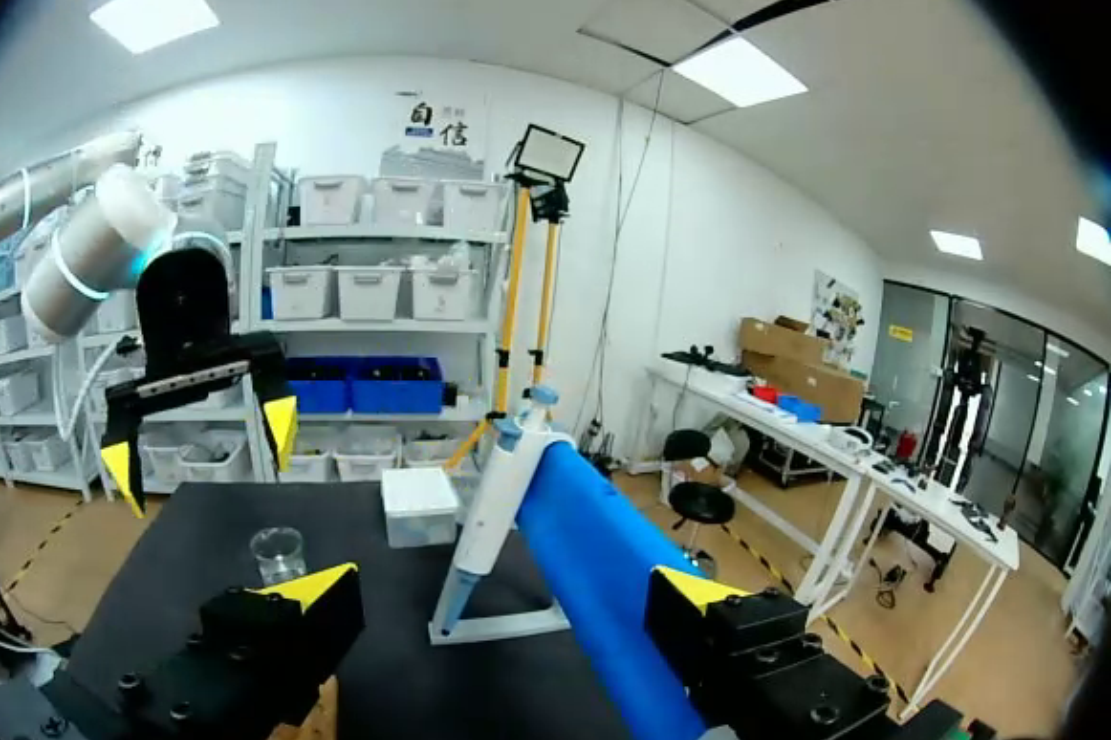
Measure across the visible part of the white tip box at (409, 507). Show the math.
Actual size ≈ 10.8 cm
Edge pixels: (382, 510), (458, 503)
Size in the image = sqrt((458 - 382)^2 + (510 - 503)^2) = 76 px
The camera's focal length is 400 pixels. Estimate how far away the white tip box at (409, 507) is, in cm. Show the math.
Distance = focal length * actual size / size in the image = 400 * 10.8 / 76 = 56.8 cm
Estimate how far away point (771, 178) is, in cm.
247.9
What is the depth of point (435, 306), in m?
1.676
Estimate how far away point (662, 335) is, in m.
2.686
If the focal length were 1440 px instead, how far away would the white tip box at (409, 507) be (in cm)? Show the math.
Distance = focal length * actual size / size in the image = 1440 * 10.8 / 76 = 204.6 cm
